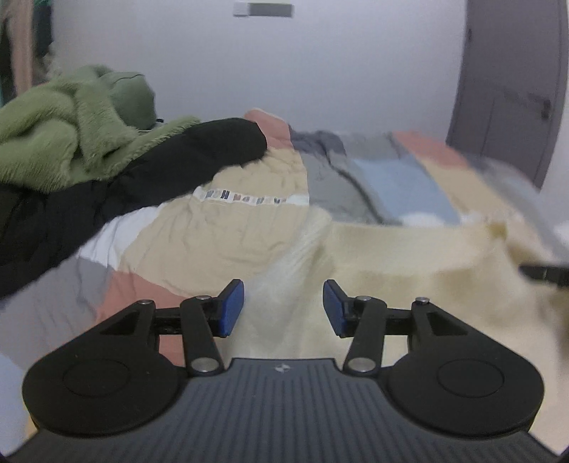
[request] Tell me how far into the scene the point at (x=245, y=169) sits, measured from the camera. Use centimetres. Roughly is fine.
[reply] 54 cm or so.
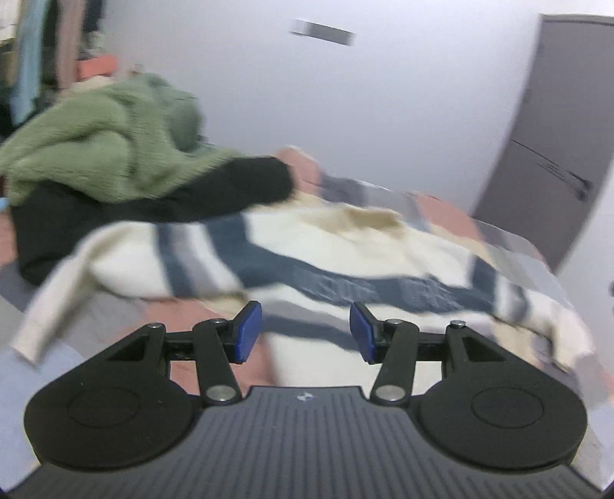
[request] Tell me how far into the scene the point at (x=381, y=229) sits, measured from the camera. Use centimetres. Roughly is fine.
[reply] 64 cm or so.
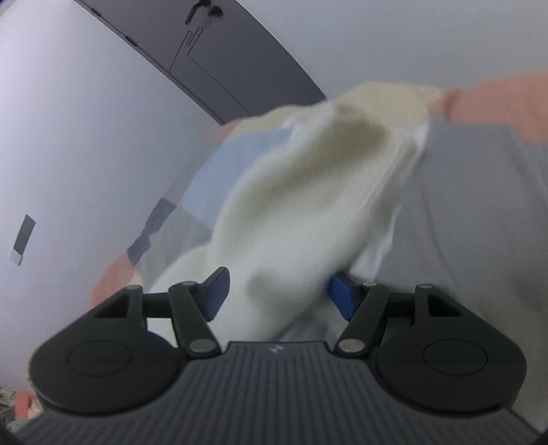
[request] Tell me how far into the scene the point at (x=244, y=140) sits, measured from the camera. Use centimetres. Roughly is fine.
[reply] 45 cm or so.
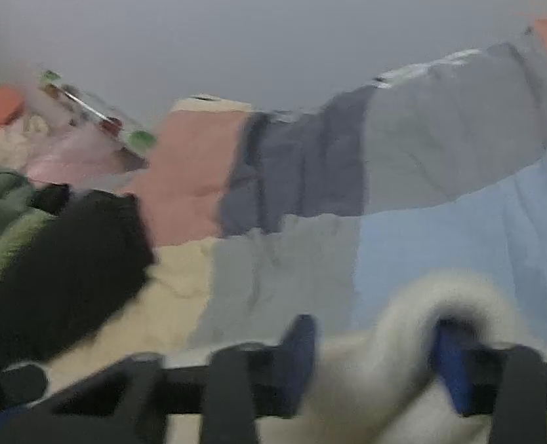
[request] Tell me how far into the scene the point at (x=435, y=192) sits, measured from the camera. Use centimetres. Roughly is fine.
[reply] 29 cm or so.
